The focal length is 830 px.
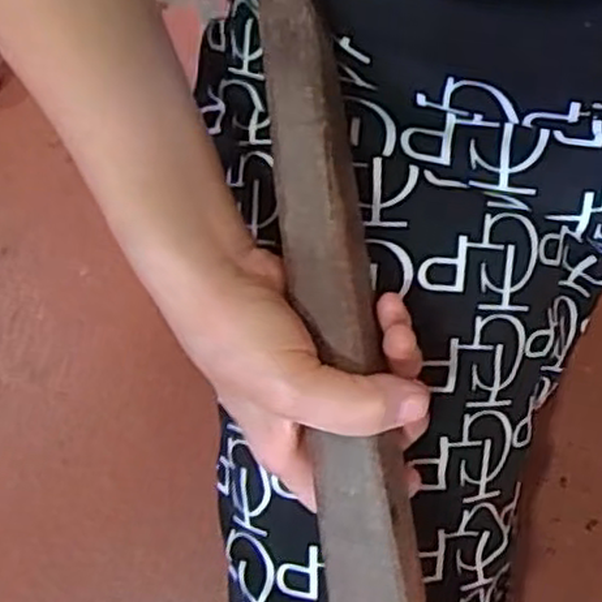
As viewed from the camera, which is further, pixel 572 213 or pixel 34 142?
pixel 34 142

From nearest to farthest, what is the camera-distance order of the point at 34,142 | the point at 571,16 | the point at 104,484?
1. the point at 571,16
2. the point at 104,484
3. the point at 34,142

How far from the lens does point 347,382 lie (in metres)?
0.298

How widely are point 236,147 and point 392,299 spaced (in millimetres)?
115

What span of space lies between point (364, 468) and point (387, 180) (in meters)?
0.127

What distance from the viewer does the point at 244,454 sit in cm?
39.2

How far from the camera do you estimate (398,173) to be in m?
0.361

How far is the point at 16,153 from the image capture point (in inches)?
24.31

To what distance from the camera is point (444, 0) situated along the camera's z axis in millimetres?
305

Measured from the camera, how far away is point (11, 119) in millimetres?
621

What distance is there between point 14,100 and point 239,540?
1.264 feet

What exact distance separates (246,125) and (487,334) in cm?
14.6

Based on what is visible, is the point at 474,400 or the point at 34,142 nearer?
the point at 474,400

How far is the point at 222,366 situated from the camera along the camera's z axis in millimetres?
306

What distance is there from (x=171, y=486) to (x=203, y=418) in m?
0.051

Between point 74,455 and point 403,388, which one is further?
point 74,455

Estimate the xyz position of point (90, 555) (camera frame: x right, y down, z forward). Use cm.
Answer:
(-13.8, 16.8, 54.4)

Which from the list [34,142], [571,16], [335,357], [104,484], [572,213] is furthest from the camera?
[34,142]

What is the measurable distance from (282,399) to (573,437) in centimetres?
30.6

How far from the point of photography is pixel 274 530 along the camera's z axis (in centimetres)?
37.6

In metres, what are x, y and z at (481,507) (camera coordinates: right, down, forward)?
(0.085, 0.098, 0.380)

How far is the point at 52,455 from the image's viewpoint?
0.559m

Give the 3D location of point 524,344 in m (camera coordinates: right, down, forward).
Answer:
(0.105, 0.020, 0.384)
